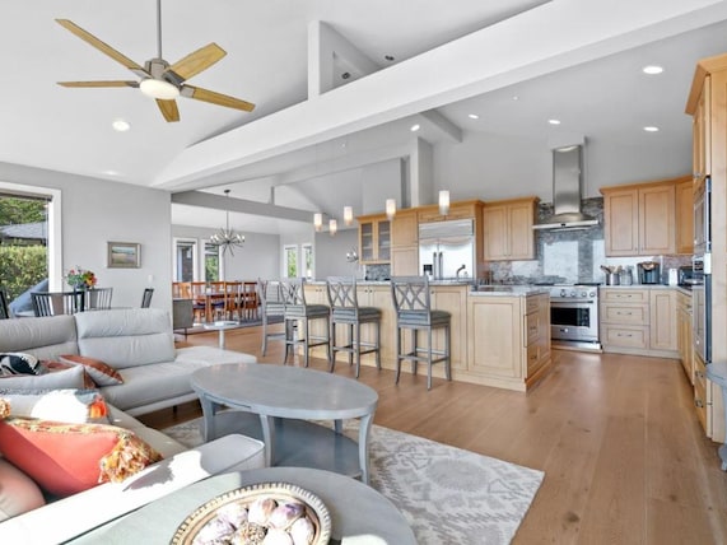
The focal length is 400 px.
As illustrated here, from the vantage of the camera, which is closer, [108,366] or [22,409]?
[22,409]

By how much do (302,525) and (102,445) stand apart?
0.67 meters

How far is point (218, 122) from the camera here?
17.8 feet

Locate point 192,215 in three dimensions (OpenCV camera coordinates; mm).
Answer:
(-4599, -1528, 10631)

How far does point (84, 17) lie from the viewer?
3300 millimetres

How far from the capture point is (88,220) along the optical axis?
19.0 feet

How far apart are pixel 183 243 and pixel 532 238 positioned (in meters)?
9.47

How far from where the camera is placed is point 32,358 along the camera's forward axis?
2161 millimetres

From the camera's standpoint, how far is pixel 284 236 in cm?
1356

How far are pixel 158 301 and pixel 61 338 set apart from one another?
3971 mm

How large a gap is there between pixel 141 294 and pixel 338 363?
3666 millimetres

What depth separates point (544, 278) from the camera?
6.42 metres

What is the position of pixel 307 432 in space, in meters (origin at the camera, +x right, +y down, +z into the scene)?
(-0.33, 0.95, 2.36)

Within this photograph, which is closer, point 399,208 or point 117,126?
point 117,126

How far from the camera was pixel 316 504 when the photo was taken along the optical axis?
939 mm

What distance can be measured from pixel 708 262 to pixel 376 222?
18.3ft

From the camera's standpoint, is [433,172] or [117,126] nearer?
[117,126]

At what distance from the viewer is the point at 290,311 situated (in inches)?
195

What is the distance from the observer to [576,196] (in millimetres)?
6026

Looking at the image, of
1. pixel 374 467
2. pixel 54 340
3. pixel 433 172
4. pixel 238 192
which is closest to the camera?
pixel 374 467

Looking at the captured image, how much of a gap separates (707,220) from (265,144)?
13.2 feet

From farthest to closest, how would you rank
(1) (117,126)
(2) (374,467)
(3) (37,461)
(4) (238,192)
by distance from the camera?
(4) (238,192), (1) (117,126), (2) (374,467), (3) (37,461)

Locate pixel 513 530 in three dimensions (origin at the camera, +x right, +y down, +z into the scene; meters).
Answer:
(0.65, 1.12, 1.73)
